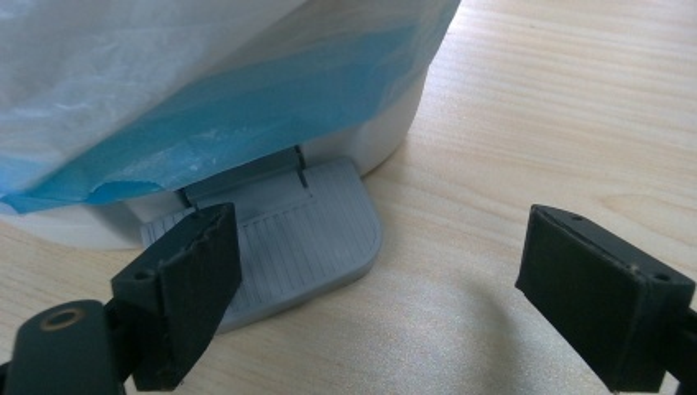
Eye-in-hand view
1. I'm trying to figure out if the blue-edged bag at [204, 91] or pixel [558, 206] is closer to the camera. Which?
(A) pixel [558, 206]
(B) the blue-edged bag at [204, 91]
(B)
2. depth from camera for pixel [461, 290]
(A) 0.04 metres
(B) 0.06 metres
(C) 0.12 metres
(C)
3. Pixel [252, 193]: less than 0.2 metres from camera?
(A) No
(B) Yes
(B)
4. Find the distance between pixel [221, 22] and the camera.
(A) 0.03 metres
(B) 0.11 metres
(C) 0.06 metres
(C)
